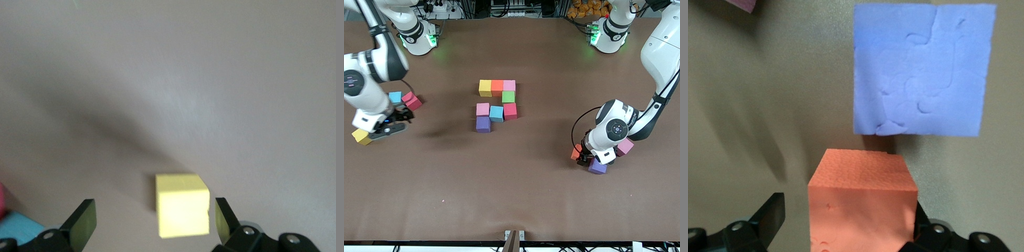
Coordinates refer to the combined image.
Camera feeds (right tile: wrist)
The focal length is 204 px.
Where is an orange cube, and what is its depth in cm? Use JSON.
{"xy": [862, 202], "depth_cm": 11.0}
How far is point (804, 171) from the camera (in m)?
0.17
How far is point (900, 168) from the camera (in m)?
0.14
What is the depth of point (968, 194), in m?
0.17
